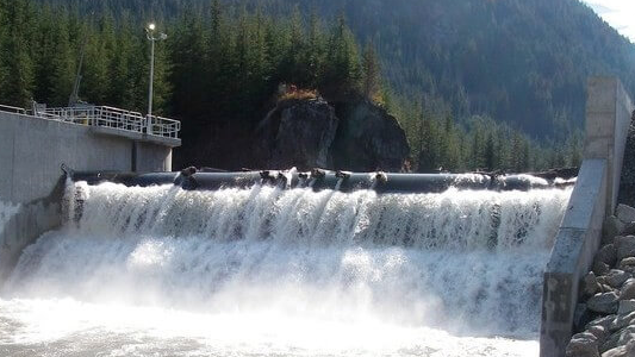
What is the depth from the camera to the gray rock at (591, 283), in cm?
1130.5
